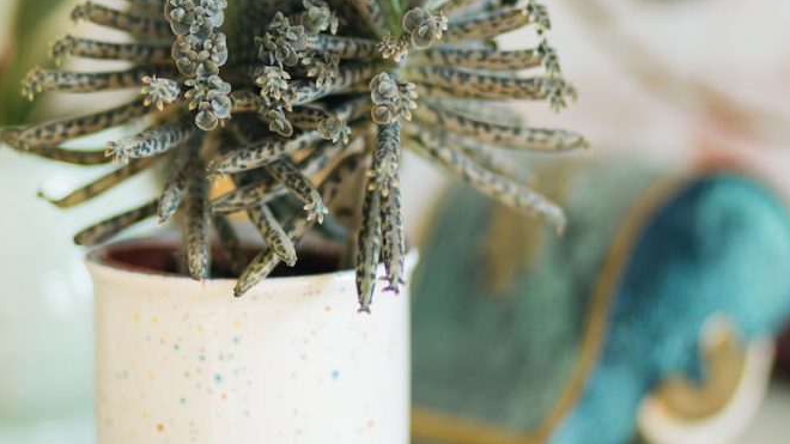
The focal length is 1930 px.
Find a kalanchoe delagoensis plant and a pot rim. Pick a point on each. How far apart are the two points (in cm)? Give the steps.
Kalanchoe delagoensis plant: at (305, 74), depth ≈ 61.2 cm
Pot rim: at (214, 284), depth ≈ 61.5 cm
Difference across the image ≈ 7.3 cm
Depth difference = 61.5 - 61.2 = 0.3 cm
Total distance = √(difference across the image² + depth difference²) = √(7.3² + 0.3²) = 7.3 cm
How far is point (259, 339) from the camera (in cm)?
61.8
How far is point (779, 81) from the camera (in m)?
0.928
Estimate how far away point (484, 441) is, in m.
0.771
